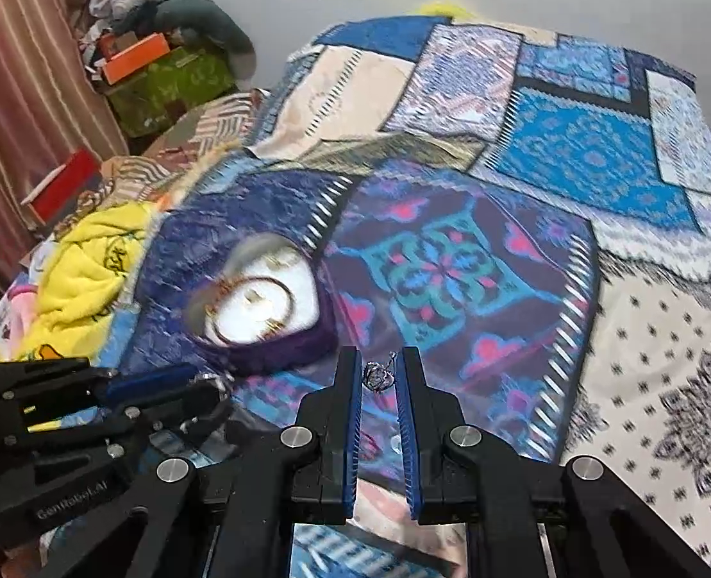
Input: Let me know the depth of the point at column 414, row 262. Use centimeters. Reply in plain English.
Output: The image puts the point at column 414, row 262 at a depth of 26.7 centimetres.
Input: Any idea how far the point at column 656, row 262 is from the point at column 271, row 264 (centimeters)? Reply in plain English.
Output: The point at column 271, row 264 lies at a distance from the point at column 656, row 262 of about 29.9 centimetres.
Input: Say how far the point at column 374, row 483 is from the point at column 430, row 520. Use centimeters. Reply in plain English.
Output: The estimated distance from the point at column 430, row 520 to the point at column 374, row 483 is 14.6 centimetres.
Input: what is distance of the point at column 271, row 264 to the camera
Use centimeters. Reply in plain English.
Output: In this image, the depth of the point at column 271, row 264 is roughly 28.8 centimetres.
